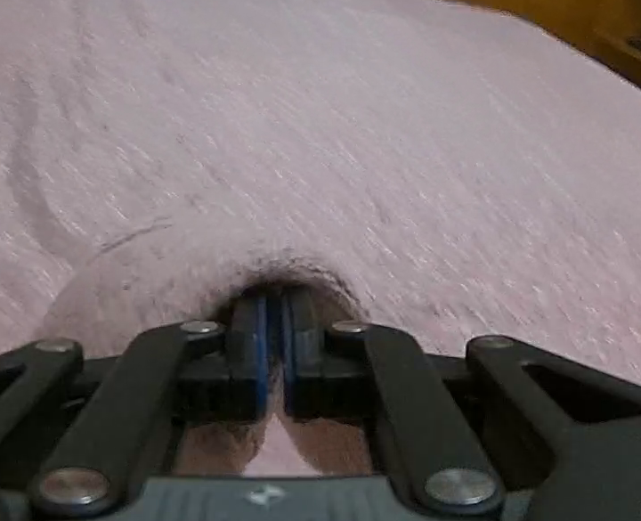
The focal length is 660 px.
Prompt: What is the depth value of the spot at pixel (242, 510)?
Response: 6.3 cm

Prompt: Given 26 cm, is the spot at pixel (590, 288) nearer the camera than that?
Response: no

Prompt: What's the as-the-crow-flies distance from the spot at pixel (590, 288) to the spot at pixel (619, 66)?
Response: 215.1 cm

Prompt: From this vantage point, how far off is the spot at pixel (388, 394)?
Response: 8.5 cm

Prompt: Less than 130 cm from the camera: is that where the spot at pixel (619, 66) is?
Response: no

Prompt: Camera-to-spot at pixel (584, 81) range?
Response: 125.6 cm

